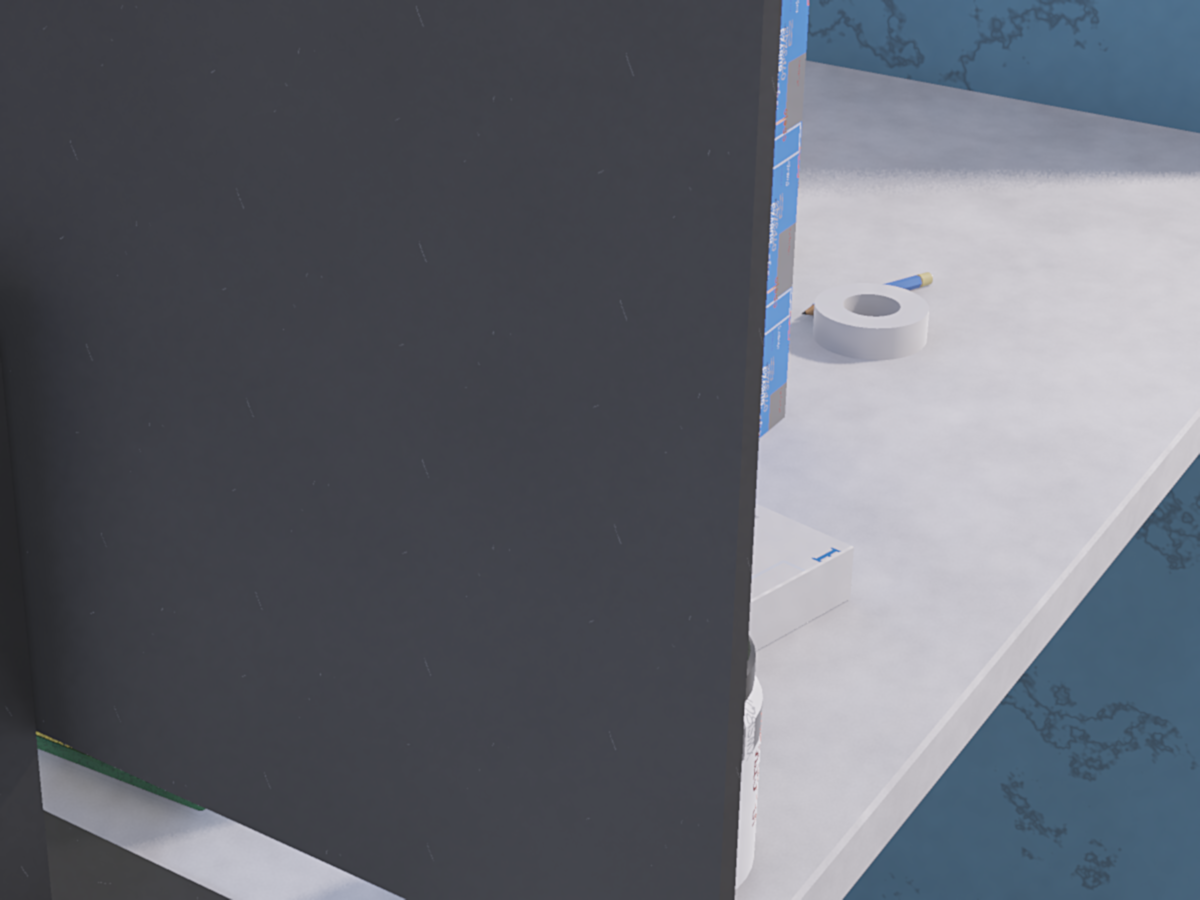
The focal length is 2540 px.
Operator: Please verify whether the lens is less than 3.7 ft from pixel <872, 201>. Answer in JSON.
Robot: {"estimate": false}
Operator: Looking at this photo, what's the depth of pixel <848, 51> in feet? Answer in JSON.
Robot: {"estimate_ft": 6.0}
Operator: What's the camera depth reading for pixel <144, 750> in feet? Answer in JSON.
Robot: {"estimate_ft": 2.5}
